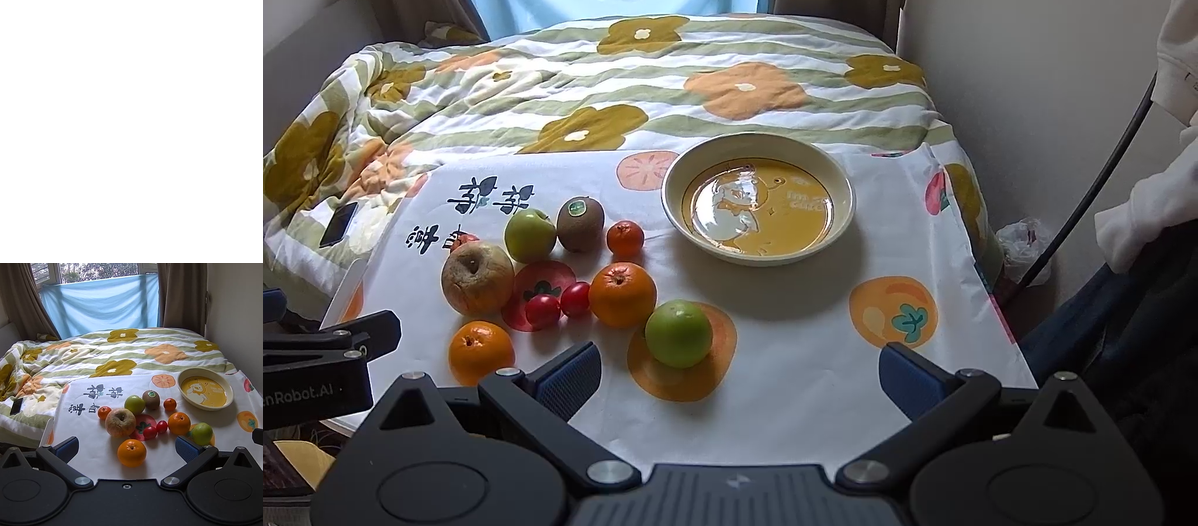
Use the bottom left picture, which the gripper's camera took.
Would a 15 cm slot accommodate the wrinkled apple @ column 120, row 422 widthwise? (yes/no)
yes
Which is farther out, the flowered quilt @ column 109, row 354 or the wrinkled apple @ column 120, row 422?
the flowered quilt
